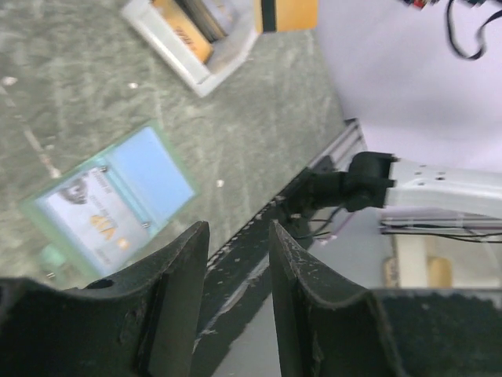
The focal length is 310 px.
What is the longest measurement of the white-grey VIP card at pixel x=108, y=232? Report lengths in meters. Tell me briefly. Looks like 0.093m.
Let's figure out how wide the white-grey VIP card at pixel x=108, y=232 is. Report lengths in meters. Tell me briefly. roughly 0.057m
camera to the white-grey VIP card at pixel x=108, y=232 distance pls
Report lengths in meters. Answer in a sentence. I'd say 0.293m.
